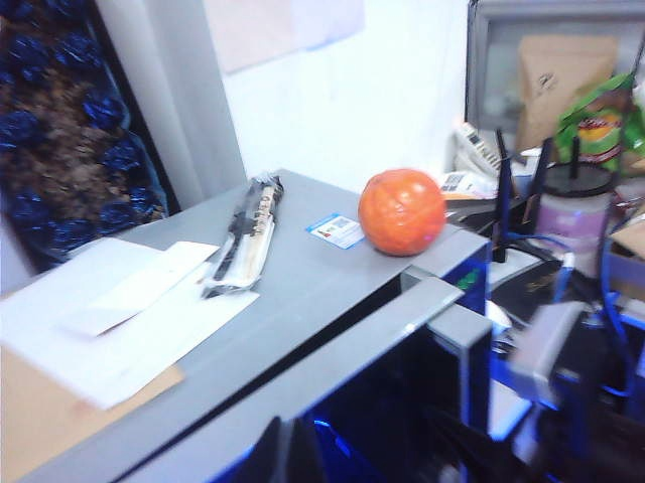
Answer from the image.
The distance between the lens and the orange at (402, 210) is 367 mm.
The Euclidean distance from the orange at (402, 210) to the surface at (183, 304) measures 197 mm.
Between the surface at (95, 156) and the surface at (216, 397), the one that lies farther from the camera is the surface at (95, 156).
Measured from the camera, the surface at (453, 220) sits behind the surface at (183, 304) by 432 mm.
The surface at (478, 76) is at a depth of 1136 mm.
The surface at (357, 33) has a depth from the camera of 786 mm.
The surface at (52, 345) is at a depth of 357 mm.
